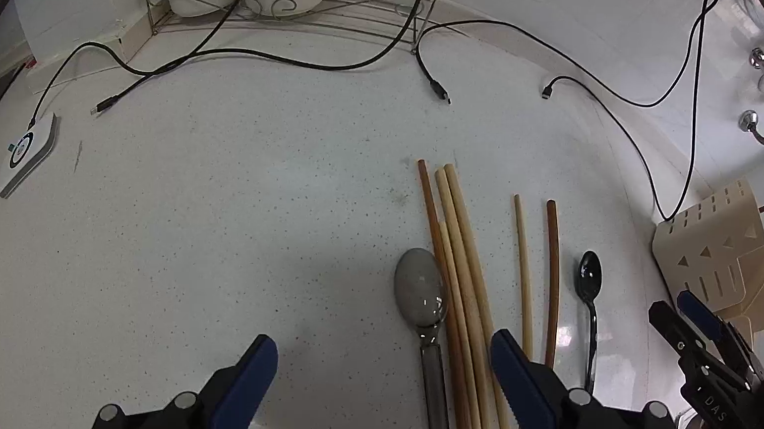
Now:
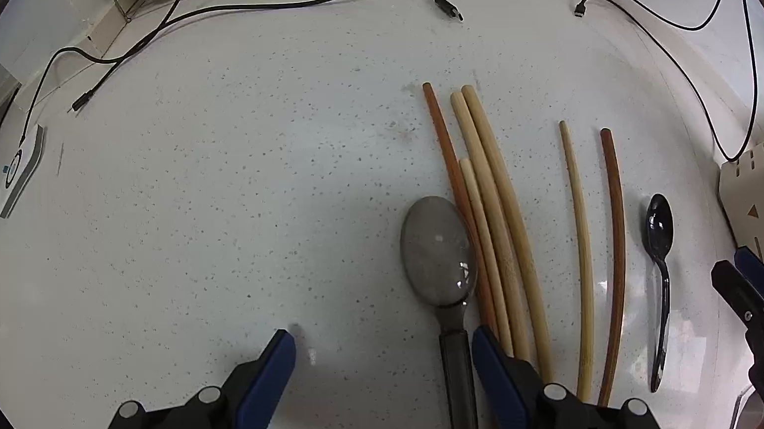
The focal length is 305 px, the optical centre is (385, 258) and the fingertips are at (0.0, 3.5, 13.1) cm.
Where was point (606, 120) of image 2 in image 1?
[553, 192]
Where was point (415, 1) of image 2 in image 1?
[414, 80]
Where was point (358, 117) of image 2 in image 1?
[367, 180]
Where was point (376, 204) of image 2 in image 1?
[377, 250]
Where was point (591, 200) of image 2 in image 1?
[534, 255]
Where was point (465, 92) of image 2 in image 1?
[446, 169]
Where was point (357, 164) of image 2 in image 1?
[365, 218]
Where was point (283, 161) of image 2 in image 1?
[308, 208]
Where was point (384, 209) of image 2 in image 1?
[383, 254]
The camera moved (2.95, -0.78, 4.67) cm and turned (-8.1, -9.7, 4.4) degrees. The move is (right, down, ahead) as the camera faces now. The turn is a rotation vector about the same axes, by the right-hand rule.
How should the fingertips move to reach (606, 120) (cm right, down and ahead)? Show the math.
In image 1: (553, 192)
Lens distortion: too large to triangulate
Depth ≈ 15.8 cm
Right of the camera ≈ 15.7 cm
Down from the camera ≈ -9.9 cm
From the fingertips = (right, down, depth) - fingertips = (15.7, -9.9, 15.8) - (0.0, 3.5, 13.1) = (15.7, -13.4, 2.7) cm
Between the fingers? no
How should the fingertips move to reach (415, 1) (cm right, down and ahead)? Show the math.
In image 1: (414, 80)
Lens distortion: too large to triangulate
Depth ≈ 16.6 cm
Right of the camera ≈ 2.2 cm
Down from the camera ≈ -19.2 cm
From the fingertips = (right, down, depth) - fingertips = (2.2, -19.2, 16.6) - (0.0, 3.5, 13.1) = (2.2, -22.7, 3.5) cm
Between the fingers? no
